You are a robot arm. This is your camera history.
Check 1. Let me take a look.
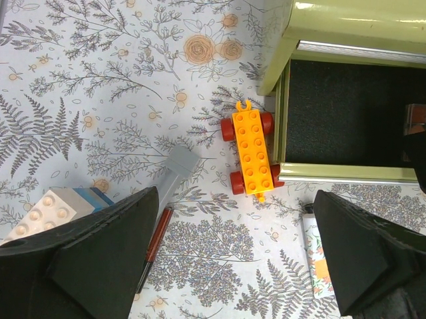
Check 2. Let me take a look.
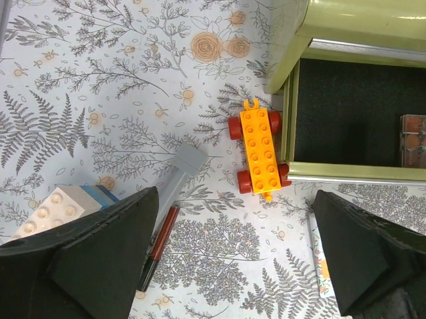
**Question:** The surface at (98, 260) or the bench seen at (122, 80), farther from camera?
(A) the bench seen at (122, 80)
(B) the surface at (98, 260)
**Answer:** A

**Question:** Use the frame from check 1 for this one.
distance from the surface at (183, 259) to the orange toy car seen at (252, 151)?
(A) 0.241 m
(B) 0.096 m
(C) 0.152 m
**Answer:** C

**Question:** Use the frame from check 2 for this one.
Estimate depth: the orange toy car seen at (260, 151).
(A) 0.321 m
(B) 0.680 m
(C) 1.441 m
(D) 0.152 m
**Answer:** A

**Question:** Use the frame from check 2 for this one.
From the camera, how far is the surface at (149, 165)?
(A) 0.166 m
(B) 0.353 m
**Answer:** B

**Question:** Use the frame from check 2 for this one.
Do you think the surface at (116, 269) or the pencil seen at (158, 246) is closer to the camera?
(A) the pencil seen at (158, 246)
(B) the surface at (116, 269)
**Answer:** B

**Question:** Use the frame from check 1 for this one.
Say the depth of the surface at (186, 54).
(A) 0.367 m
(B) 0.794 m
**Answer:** A

